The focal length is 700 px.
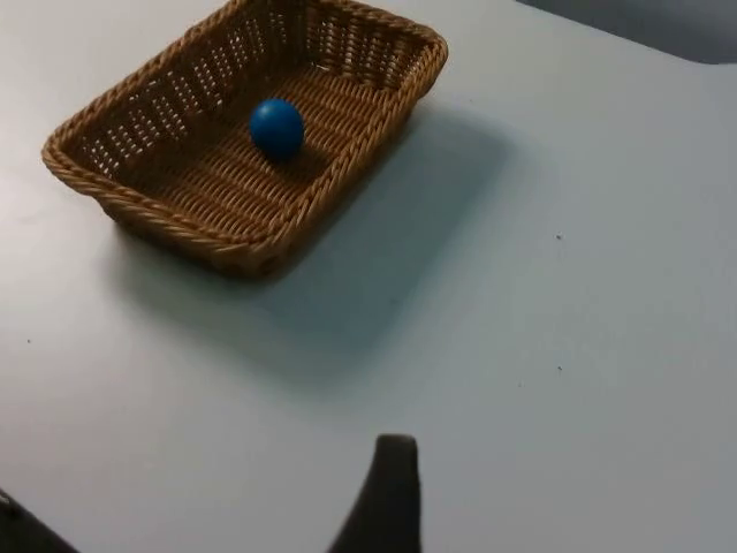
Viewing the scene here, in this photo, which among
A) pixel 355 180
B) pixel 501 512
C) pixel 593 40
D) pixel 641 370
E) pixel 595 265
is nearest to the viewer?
pixel 501 512

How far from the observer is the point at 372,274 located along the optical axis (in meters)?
0.51

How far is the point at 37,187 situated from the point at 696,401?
1.651 feet

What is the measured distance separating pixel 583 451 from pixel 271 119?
331mm

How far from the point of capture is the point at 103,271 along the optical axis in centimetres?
50.3

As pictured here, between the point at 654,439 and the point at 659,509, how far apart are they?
0.150 feet

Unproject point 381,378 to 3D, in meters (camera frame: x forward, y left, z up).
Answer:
(0.454, -0.009, -0.053)

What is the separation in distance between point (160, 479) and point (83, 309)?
0.471 feet

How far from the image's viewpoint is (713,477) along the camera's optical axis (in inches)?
16.49

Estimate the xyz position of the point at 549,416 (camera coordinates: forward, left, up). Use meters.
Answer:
(0.441, -0.114, -0.075)

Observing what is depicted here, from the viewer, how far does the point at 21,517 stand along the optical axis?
38.8 centimetres

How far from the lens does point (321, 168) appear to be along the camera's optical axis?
56.7cm

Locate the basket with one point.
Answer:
(151, 212)

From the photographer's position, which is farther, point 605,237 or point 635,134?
point 635,134

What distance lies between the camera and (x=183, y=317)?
1.573ft

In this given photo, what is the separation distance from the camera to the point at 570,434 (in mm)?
433

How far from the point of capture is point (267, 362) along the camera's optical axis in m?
0.46

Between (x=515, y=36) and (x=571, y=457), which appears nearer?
(x=571, y=457)

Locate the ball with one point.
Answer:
(278, 128)
